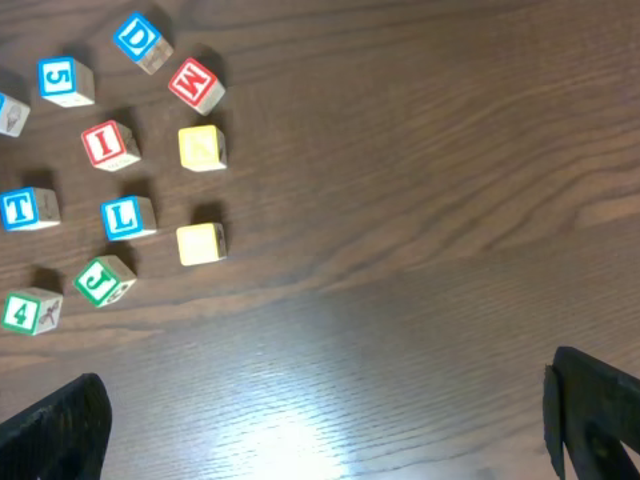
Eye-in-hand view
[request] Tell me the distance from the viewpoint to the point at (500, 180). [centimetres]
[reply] 36.9
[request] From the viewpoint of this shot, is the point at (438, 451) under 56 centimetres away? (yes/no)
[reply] Yes.
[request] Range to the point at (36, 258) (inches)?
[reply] 15.0
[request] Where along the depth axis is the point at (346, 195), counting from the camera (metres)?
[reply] 0.372
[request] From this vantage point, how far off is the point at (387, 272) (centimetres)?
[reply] 37.2
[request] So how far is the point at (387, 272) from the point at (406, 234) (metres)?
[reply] 0.037
